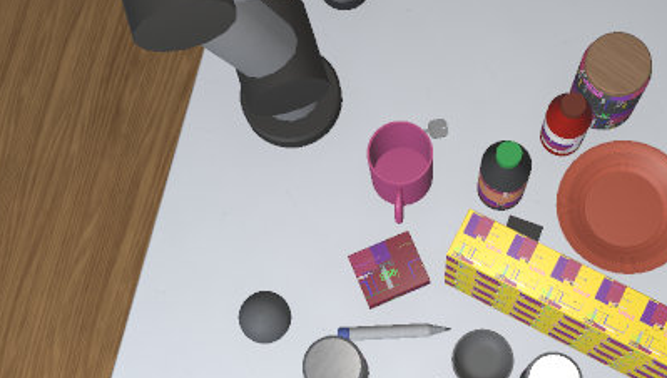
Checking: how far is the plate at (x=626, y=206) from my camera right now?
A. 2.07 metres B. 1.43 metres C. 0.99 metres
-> B
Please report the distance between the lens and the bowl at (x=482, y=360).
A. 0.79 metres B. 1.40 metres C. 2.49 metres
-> B
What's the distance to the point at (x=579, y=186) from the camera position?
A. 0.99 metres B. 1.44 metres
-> B
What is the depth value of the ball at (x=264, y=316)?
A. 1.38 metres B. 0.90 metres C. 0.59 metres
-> A
